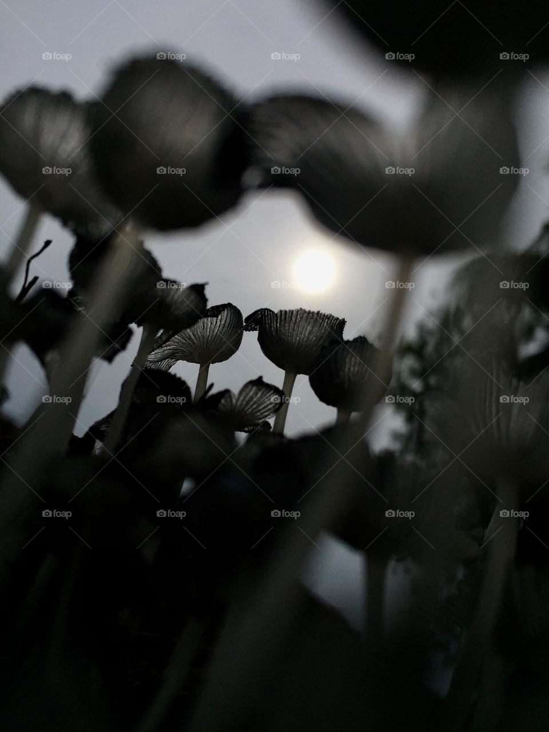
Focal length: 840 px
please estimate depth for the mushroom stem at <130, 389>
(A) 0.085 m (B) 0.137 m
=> B
